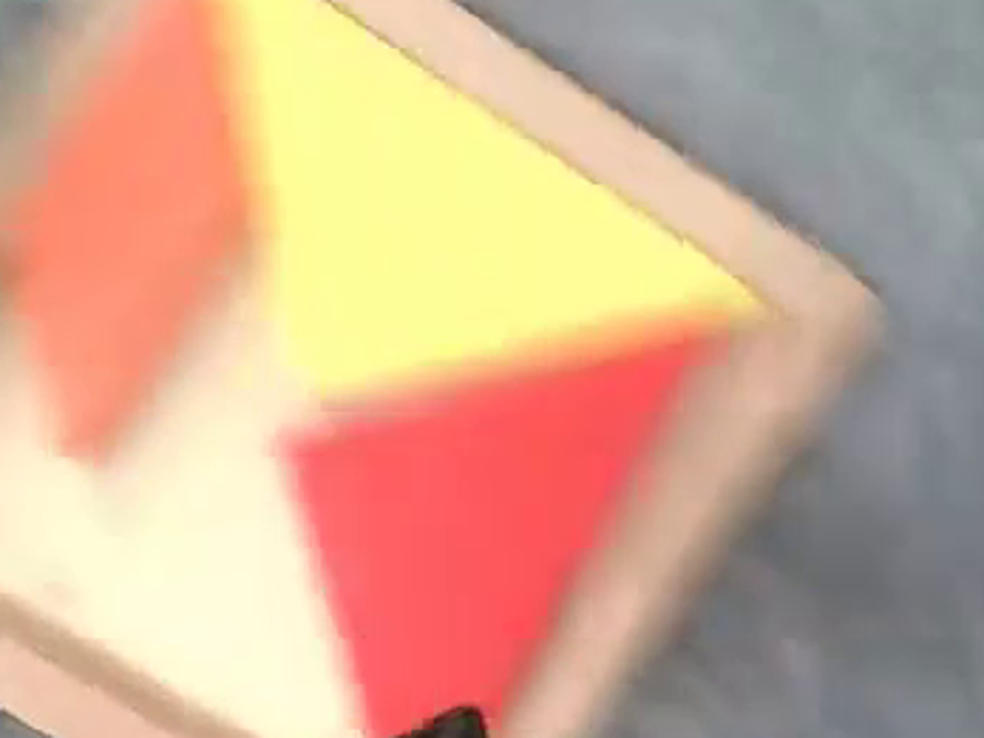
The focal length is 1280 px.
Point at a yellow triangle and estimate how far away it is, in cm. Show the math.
Location: (429, 237)
Edge pixels: (306, 379), (483, 112)
Span in pixels = sqrt((483 - 306)^2 + (379 - 112)^2) = 320 px
True span ≈ 4.7 cm
Distance from the camera = focal length * true span / span in pixels = 1280 * 4.7 / 320 = 18.8 cm
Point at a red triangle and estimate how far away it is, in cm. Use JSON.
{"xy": [463, 503], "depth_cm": 19.1}
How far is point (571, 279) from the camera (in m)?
0.189
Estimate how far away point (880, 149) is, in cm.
19.7
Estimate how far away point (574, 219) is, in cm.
18.9
